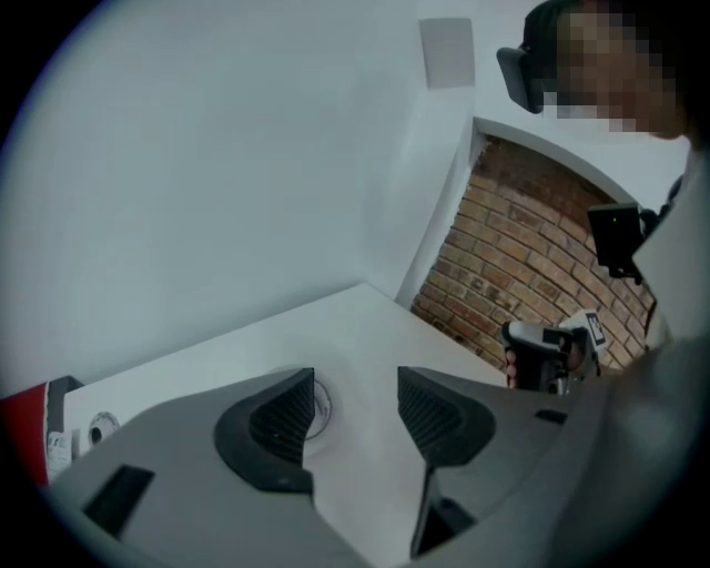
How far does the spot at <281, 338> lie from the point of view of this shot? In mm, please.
334 mm

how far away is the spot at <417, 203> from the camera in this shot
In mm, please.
460 mm

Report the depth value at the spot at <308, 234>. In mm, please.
379 mm

